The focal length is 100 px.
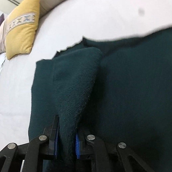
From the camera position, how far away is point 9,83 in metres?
0.43

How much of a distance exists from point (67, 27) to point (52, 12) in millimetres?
307

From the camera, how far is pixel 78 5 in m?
0.33

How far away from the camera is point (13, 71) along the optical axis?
1.479 ft

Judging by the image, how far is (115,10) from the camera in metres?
0.21

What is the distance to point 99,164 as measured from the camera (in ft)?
0.17

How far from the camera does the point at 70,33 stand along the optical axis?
10.85 inches

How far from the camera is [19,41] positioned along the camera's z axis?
0.40 metres

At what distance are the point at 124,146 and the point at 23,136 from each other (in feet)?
0.96

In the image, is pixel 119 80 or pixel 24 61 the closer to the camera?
pixel 119 80

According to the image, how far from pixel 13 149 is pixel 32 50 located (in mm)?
444

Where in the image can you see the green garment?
(143, 93)

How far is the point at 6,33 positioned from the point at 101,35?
611mm

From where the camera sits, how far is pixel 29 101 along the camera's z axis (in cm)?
27.2

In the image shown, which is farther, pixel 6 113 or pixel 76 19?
pixel 6 113

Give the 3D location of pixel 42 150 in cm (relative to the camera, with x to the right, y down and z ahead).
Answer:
(-3.0, 4.9, 6.0)

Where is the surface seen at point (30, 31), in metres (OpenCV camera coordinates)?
(-0.251, -0.272, 0.393)

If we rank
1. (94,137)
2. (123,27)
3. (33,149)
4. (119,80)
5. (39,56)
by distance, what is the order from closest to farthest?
(33,149) < (94,137) < (119,80) < (123,27) < (39,56)
